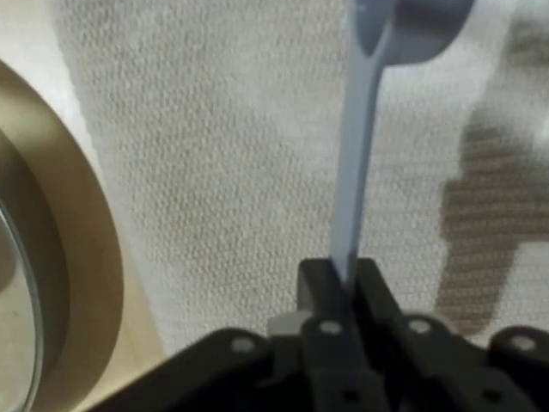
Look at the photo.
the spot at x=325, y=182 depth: 21.8 cm
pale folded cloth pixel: x=226, y=146
